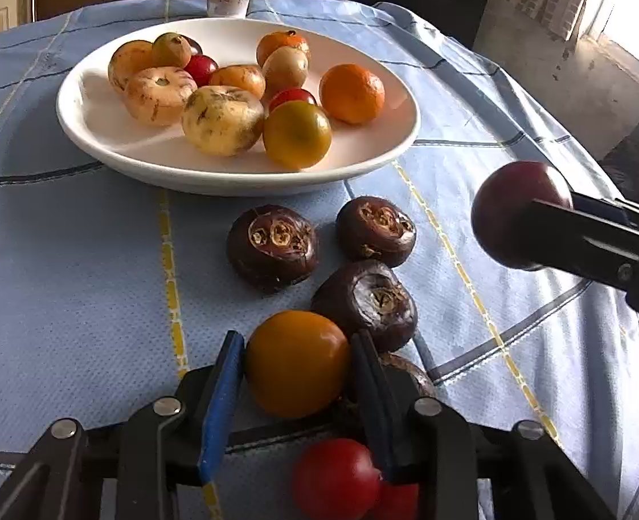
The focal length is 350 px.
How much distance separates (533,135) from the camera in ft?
1.147

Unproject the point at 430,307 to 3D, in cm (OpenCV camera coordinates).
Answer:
(5.8, 2.5, 17.5)

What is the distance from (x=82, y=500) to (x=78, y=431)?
0.71 inches

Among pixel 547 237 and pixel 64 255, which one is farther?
pixel 64 255

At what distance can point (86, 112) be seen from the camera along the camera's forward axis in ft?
0.582

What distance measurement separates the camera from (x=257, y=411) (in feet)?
0.412

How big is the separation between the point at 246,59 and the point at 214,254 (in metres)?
0.221

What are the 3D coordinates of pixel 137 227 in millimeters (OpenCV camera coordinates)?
(-92, -17, 160)

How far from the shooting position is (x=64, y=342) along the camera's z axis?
0.117 meters

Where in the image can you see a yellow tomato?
[297, 364]

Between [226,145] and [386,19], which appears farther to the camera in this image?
[386,19]

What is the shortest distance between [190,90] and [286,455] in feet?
0.658

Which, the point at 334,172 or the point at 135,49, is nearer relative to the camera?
the point at 334,172

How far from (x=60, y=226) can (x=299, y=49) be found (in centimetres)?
20.2

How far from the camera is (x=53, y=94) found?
21.2 centimetres

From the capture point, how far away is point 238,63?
27.7cm

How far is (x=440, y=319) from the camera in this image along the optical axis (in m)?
0.173

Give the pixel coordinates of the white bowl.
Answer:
(131,153)

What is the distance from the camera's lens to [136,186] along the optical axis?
0.175m
